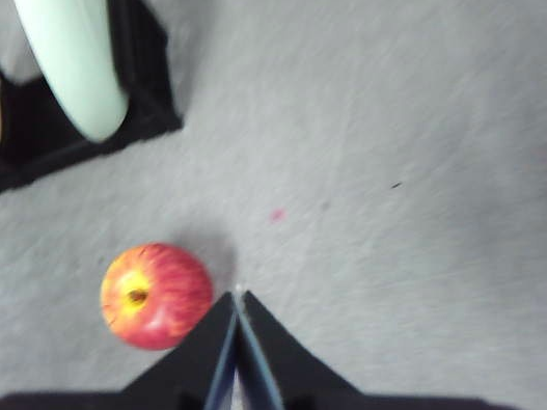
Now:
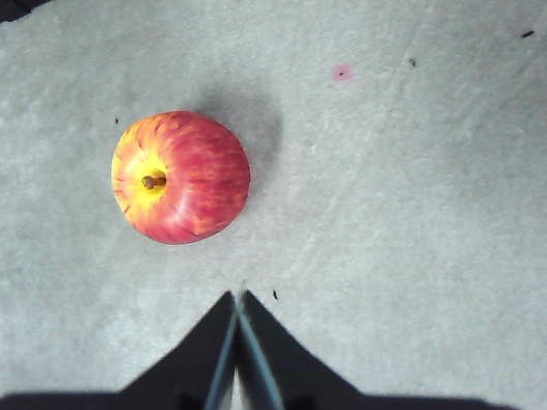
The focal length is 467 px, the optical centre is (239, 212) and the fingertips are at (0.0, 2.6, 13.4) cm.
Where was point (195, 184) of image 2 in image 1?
[171, 293]
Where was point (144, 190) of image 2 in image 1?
[129, 303]
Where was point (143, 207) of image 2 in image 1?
[128, 316]
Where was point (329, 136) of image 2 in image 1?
[272, 260]
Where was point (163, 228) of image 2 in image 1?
[144, 333]
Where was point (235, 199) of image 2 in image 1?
[201, 307]
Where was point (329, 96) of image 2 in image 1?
[269, 231]
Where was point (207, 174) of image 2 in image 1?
[180, 285]
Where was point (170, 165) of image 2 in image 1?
[152, 280]
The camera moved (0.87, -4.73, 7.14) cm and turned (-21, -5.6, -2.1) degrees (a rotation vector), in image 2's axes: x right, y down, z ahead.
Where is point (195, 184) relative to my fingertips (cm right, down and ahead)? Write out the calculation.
Match in image 1: (171, 293)
Lens distortion: small
With the camera's turn undone = (171, 293) rotated by (21, 5.6, 2.1) degrees = (218, 118)
Parallax in y = 118 - 184 = -66 px
Pixels from centre = 118 - 212 = -94 px
Depth = (focal length · move down - pixels from centre · move ahead) / parallax = (467 · (-4.73) - (-94) · 7.14) / (-66) = (-2208.91 - (-671.16)) / (-66) = -1537.75 / (-66) = 23.3 cm
Right of the camera = (x - centre x) · depth / focal length = (195 - 239) · 23.3 / 467 = -2.2 cm
Down from the camera = (y - centre y) · depth / focal length = (184 - 212) · 23.3 / 467 = -1.4 cm
From the fingertips = (right, down, depth) - fingertips = (-2.2, -1.4, 23.3) - (0.0, 2.6, 13.4) = (-2.2, -4.0, 9.9) cm
Would the fingertips close on that exact spot? no
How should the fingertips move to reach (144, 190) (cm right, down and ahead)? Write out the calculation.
Match in image 1: (129, 303)
Lens distortion: small
With the camera's turn undone = (129, 303) rotated by (21, 5.6, 2.1) degrees = (177, 126)
Parallax in y = 126 - 190 = -64 px
Pixels from centre = 126 - 212 = -86 px
Depth = (focal length · move down - pixels from centre · move ahead) / parallax = (467 · (-4.73) - (-86) · 7.14) / (-64) = (-2208.91 - (-614.04)) / (-64) = -1594.87 / (-64) = 24.9 cm
Right of the camera = (x - centre x) · depth / focal length = (144 - 239) · 24.9 / 467 = -5.1 cm
Down from the camera = (y - centre y) · depth / focal length = (190 - 212) · 24.9 / 467 = -1.2 cm
From the fingertips = (right, down, depth) - fingertips = (-5.1, -1.2, 24.9) - (0.0, 2.6, 13.4) = (-5.1, -3.8, 11.5) cm
Would the fingertips close on that exact spot? no
